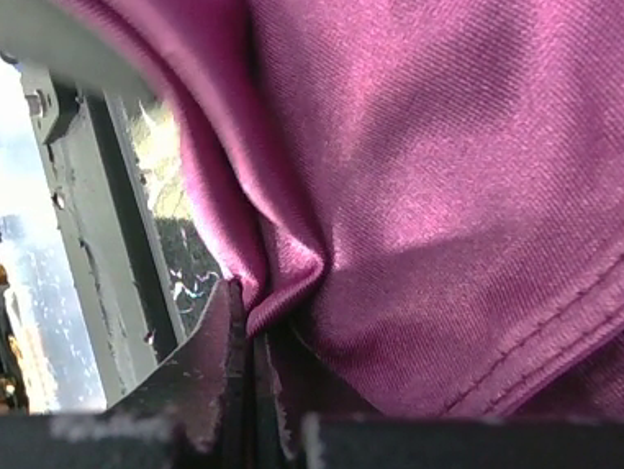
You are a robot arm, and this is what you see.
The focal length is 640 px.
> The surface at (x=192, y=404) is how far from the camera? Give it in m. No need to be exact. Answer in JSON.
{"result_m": 0.08}
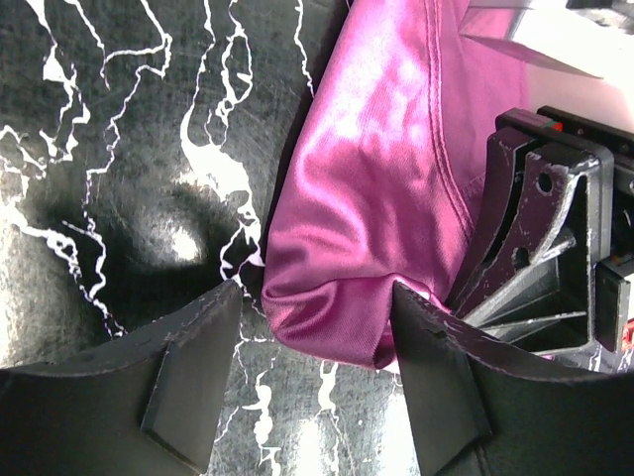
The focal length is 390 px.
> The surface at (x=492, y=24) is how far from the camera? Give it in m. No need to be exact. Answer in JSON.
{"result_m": 0.13}
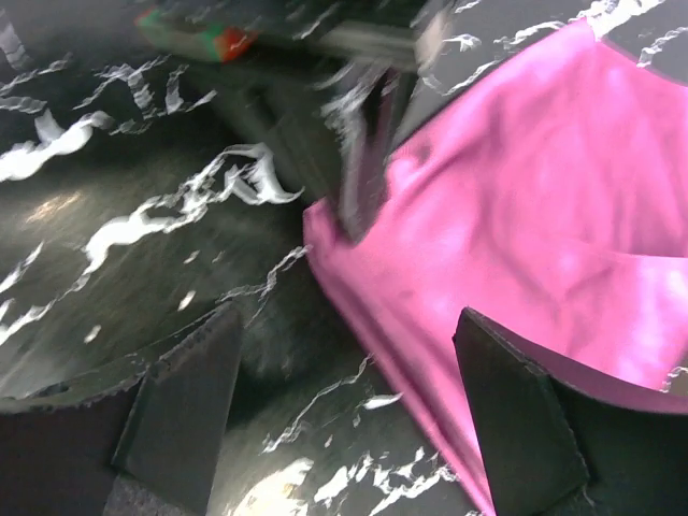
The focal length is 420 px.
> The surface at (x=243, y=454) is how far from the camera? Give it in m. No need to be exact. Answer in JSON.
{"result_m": 0.15}
